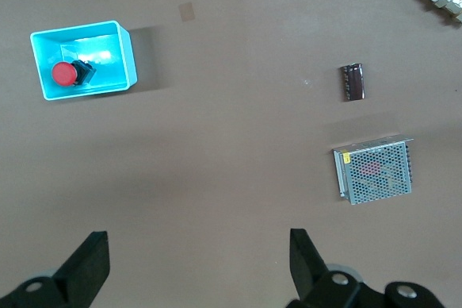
What movement along the gripper's own three axes takes its tips to the red button near (63, 74) (inches)? A rough figure will do.
9 inches to the left, 4 inches up, 13 inches forward
Would moving the gripper 30 inches in its pointing direction leave it still before the cyan bin near (128, 58)? Yes or no?
No
What lateral correction lines the TCP up with the cyan bin near (128, 58) (inches)? A rough figure will do.
6 inches to the left
